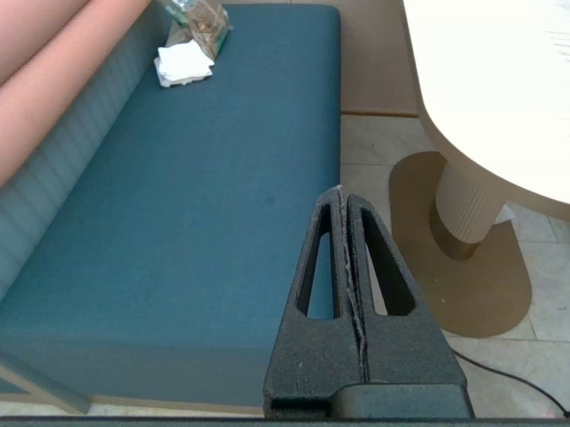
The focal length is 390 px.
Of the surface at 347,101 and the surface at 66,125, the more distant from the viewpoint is the surface at 347,101.
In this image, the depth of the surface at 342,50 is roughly 1.42 m.
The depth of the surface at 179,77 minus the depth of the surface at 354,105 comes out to -0.61 m.
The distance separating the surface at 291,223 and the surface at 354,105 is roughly 1.04 m.
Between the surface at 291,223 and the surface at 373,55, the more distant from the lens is the surface at 373,55.
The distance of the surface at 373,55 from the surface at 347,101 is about 0.22 m.
